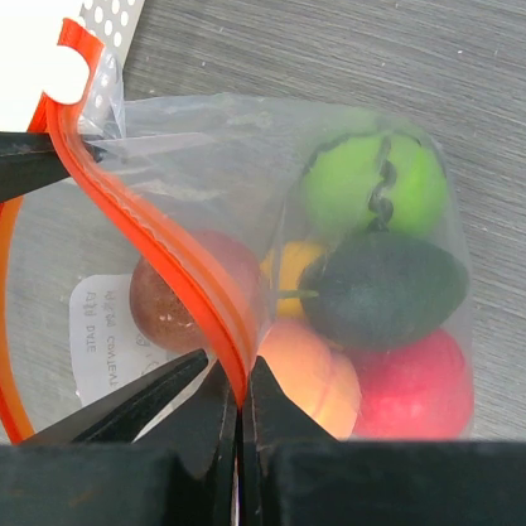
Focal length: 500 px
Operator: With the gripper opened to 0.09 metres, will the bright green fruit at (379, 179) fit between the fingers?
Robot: yes
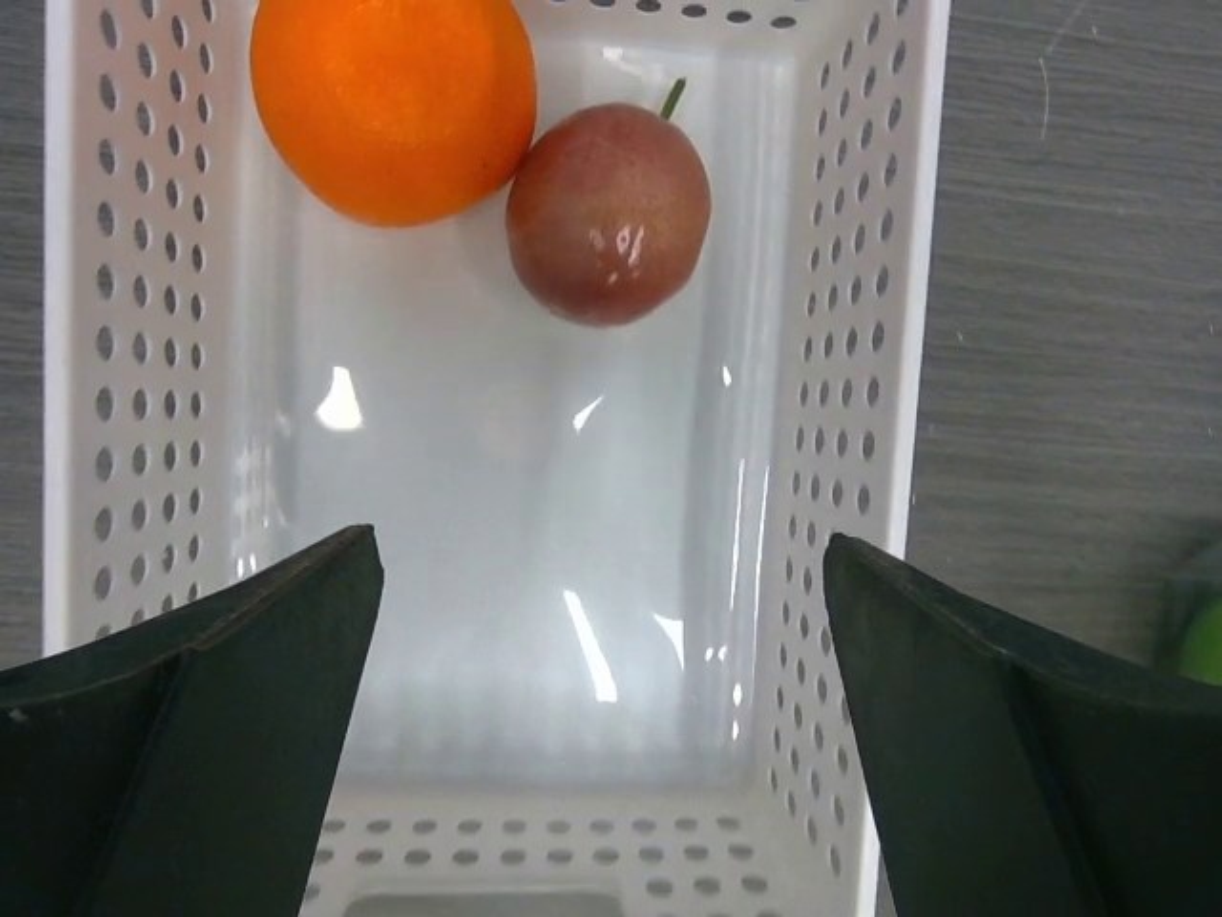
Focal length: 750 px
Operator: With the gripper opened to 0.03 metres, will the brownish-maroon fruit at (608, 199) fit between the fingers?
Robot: no
